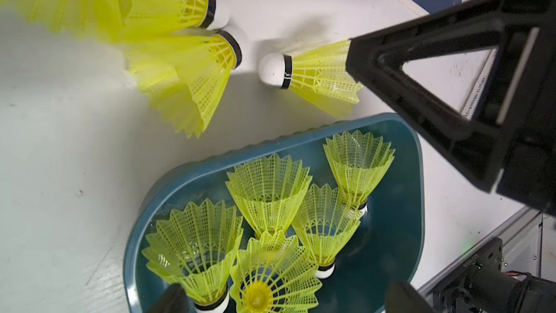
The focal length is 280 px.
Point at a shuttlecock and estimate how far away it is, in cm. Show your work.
Pixel: (275, 286)
Opposite edges: (231, 296), (315, 272)
Apparent size = √((315 - 231)² + (296 - 272)²) = 87 px
Real size ≈ 6.3 cm
Distance = focal length · real size / apparent size = 280 · 6.3 / 87 = 20.3 cm
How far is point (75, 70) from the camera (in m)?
0.171
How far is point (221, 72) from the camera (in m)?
0.182
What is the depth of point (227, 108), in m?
0.224
